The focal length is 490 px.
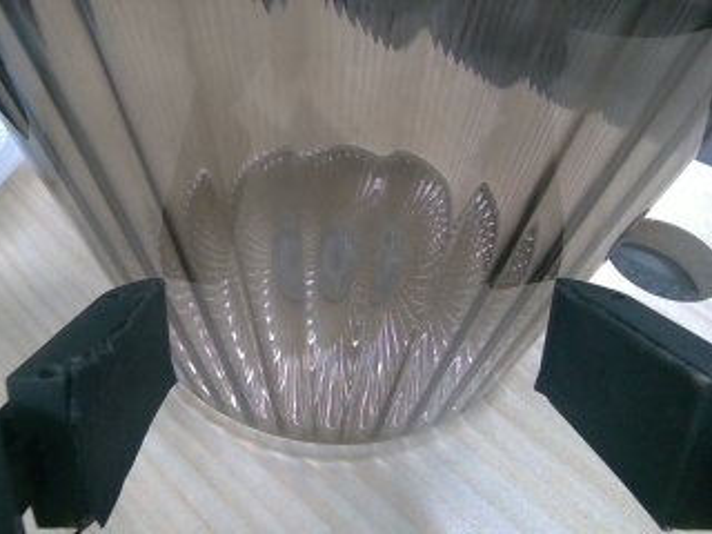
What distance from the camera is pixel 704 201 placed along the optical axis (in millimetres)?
260

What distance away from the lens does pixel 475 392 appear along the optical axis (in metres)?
0.171

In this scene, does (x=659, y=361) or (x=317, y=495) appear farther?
(x=317, y=495)

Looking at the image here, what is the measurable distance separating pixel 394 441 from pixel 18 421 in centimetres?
13.3

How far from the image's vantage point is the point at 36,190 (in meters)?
0.235

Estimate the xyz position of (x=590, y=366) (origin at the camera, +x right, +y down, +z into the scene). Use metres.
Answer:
(0.039, 0.017, 0.084)

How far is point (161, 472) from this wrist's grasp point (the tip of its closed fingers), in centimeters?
9.9

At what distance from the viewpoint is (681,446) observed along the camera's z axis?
0.226 ft

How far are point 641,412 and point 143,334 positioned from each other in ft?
0.257

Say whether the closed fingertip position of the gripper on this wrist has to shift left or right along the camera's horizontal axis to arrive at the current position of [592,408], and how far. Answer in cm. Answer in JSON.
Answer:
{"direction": "right", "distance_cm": 4.1}

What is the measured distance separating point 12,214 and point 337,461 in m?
0.197

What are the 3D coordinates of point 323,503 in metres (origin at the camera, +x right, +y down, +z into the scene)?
(-0.011, 0.076, 0.155)

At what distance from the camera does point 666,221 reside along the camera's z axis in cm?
24.9

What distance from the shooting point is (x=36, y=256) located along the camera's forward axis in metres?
0.209

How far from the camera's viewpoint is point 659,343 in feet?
0.241

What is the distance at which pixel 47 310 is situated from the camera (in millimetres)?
192

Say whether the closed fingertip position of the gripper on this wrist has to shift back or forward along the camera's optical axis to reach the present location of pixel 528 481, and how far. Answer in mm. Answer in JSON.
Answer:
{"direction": "forward", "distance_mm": 53}

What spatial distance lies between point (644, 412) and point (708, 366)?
0.037 ft

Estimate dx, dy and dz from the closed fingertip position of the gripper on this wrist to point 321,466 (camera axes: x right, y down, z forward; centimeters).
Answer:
(-1.0, 6.1, 5.0)

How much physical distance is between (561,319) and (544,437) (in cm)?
10.3

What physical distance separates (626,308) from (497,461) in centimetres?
10.4

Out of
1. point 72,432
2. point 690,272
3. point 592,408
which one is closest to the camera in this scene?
point 72,432

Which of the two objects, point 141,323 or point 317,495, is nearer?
point 141,323

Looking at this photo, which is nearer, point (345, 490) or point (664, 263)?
point (345, 490)

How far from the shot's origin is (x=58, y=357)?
0.202 ft

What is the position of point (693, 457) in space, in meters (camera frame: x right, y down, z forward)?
(0.045, 0.025, 0.068)

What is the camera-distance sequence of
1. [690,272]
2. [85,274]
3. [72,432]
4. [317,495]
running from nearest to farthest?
[72,432] → [317,495] → [85,274] → [690,272]
